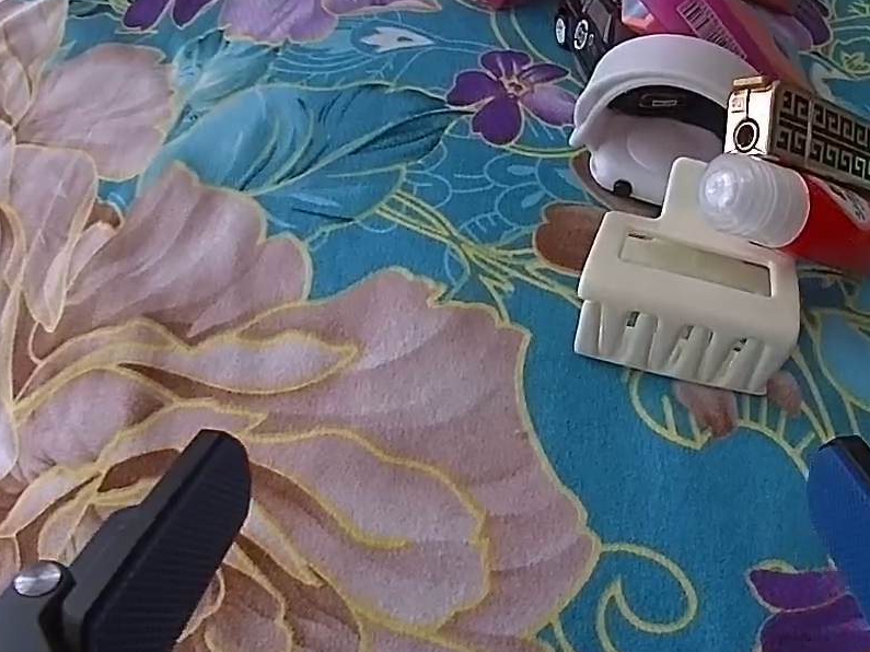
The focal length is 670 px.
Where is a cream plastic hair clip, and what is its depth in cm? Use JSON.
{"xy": [685, 300], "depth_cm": 14.4}
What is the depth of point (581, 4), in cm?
23.3
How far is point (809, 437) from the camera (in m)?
0.151
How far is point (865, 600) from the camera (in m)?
0.083
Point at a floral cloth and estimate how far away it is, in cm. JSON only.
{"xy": [526, 616], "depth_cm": 13.0}
